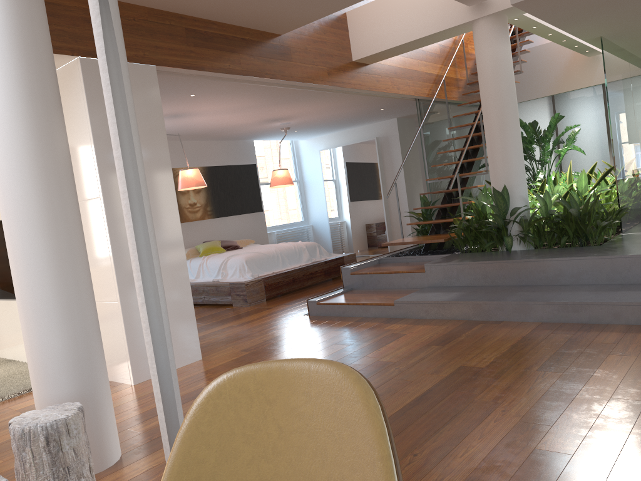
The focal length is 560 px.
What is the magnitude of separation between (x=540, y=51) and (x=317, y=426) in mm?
9232

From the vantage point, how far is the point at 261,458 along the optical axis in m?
1.15

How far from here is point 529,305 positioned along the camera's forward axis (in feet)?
13.3

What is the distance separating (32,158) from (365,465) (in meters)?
2.06

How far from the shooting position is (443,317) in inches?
177

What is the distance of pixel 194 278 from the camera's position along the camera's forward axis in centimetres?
739

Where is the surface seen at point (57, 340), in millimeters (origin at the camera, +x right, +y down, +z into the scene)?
(-1162, 441, 2451)

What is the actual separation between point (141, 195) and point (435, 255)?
13.3 feet

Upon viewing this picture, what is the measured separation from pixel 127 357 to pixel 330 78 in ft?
11.4

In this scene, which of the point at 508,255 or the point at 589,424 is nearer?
the point at 589,424

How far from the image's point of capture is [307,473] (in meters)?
1.11

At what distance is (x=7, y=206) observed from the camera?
2.42m

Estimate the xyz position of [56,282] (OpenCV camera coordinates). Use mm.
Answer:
(-1164, 184, 2448)

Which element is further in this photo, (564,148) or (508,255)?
(564,148)

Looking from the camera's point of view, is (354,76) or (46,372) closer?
(46,372)

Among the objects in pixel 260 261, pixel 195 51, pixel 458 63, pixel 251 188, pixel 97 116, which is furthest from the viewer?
pixel 251 188

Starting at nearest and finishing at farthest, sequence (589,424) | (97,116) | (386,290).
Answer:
(589,424), (97,116), (386,290)

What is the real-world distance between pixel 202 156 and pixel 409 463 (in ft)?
24.6

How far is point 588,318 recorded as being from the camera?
3.80 metres

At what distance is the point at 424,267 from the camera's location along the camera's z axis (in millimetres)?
5451

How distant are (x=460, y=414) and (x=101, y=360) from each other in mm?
1703

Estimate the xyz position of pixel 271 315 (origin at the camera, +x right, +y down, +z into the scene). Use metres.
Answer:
(-0.50, 0.77, 5.74)

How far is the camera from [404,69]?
6.99 meters
